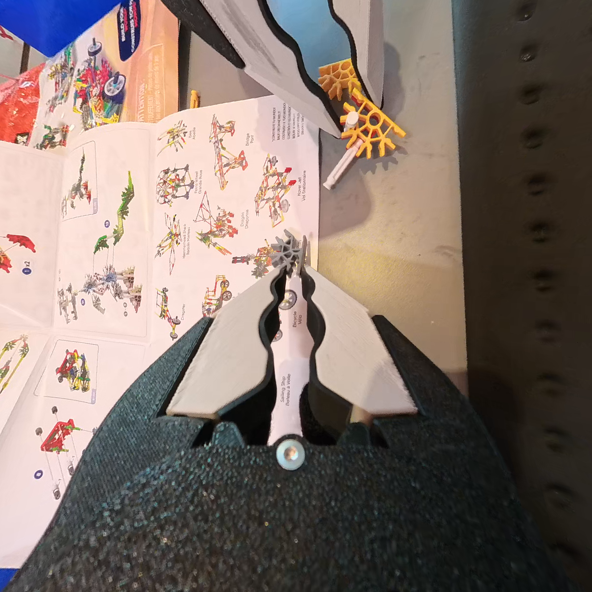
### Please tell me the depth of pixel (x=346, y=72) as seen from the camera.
~16.4 cm

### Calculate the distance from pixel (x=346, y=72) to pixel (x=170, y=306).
~20.9 cm

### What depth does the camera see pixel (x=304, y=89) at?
~13.2 cm

